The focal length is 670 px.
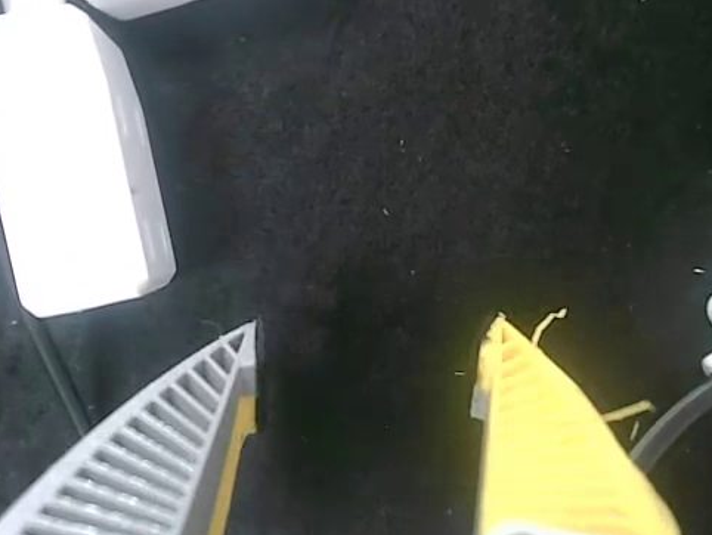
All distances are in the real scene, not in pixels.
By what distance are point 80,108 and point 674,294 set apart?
0.392 ft

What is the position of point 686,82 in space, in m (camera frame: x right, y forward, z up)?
(0.068, 0.140, 0.038)

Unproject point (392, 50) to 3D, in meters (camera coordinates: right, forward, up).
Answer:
(0.007, 0.137, 0.044)

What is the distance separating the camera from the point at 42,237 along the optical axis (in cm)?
10.7

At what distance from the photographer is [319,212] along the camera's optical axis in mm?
138

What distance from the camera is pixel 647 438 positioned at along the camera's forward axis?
138 mm

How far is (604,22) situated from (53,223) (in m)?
0.113

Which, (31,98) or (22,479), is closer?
(31,98)

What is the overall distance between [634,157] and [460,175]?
1.41 inches

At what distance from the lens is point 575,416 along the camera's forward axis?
0.331 ft

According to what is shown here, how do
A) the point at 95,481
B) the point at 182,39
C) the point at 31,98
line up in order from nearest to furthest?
1. the point at 95,481
2. the point at 31,98
3. the point at 182,39

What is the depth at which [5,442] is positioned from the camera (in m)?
0.137

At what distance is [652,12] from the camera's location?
0.139m

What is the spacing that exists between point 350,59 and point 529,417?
7.8cm

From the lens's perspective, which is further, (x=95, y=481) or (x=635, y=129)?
(x=635, y=129)

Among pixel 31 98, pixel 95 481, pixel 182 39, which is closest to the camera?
pixel 95 481

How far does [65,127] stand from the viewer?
106 millimetres

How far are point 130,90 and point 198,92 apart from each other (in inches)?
0.63

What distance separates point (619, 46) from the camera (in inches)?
5.47

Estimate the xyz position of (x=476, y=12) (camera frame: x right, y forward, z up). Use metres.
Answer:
(0.025, 0.137, 0.052)

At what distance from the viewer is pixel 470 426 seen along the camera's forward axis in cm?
14.1

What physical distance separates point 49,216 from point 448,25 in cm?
8.5

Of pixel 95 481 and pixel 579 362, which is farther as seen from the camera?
pixel 579 362
